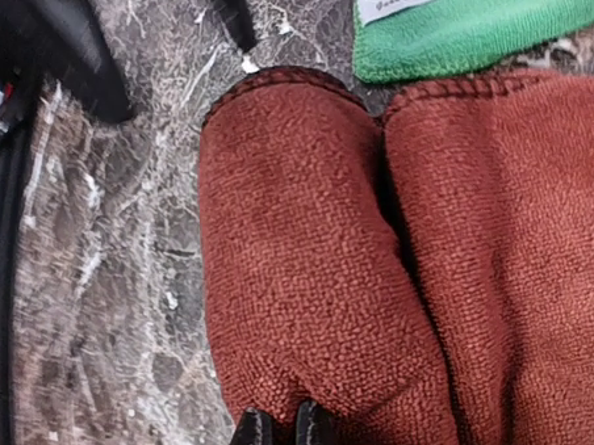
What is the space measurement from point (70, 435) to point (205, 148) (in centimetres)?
16.3

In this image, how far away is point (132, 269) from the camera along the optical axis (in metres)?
0.19

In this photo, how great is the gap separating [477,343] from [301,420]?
0.04 m

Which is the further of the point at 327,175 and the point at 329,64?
the point at 329,64

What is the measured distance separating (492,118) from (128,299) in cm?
16.2

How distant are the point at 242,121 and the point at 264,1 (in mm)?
140

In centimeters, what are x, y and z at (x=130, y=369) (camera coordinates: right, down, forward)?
(-6.9, 6.3, 17.4)

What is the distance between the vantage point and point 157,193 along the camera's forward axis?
202mm

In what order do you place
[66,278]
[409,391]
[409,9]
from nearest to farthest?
[409,391]
[409,9]
[66,278]

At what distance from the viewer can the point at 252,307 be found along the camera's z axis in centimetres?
9.3

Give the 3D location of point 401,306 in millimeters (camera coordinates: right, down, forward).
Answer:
(21, 17, 90)

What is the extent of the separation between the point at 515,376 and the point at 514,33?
10.6 centimetres

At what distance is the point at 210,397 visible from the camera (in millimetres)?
151

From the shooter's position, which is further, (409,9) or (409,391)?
(409,9)

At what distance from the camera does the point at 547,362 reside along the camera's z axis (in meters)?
0.09

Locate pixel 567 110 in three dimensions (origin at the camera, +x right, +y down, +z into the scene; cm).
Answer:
(6.6, -2.6, 9.3)

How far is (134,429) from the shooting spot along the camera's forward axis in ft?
0.53

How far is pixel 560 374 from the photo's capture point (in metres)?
0.09

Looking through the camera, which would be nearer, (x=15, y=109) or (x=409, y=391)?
(x=409, y=391)

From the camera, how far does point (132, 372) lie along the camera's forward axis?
17.3 cm

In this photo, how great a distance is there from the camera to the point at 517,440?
87 millimetres

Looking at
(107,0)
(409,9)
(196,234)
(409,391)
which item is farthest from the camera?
(107,0)

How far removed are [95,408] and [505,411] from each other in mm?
169
